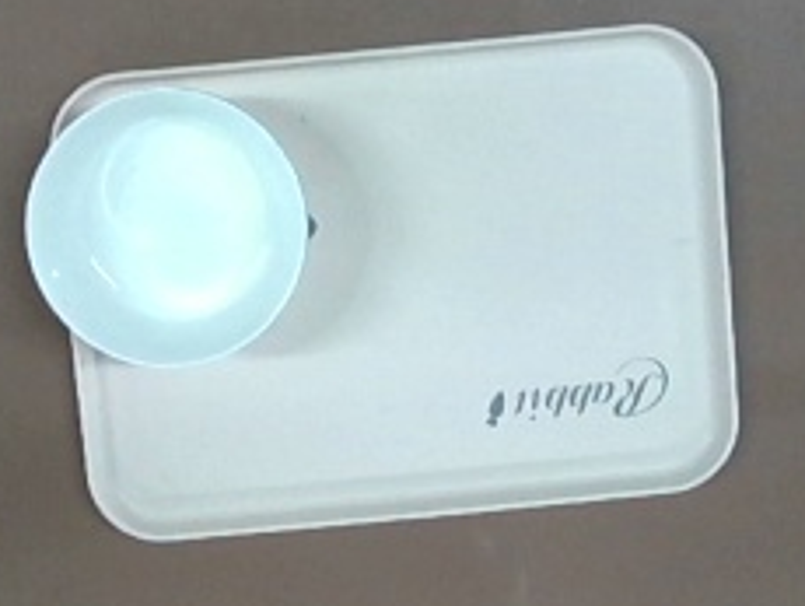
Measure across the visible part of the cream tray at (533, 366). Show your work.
True size ≈ 21.9 cm
Edge pixels: (380, 53), (422, 517)
Size in pixels = √((422 − 380)² + (517 − 53)²) = 466 px
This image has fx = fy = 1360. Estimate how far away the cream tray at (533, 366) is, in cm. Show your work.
Distance = focal length × true size ÷ size in pixels = 1360 × 21.9 ÷ 466 = 63.9 cm
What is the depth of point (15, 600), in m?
0.646
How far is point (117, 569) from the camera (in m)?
0.645
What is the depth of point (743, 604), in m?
0.648
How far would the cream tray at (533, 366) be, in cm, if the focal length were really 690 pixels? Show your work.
Distance = focal length × true size ÷ size in pixels = 690 × 21.9 ÷ 466 = 32.4 cm
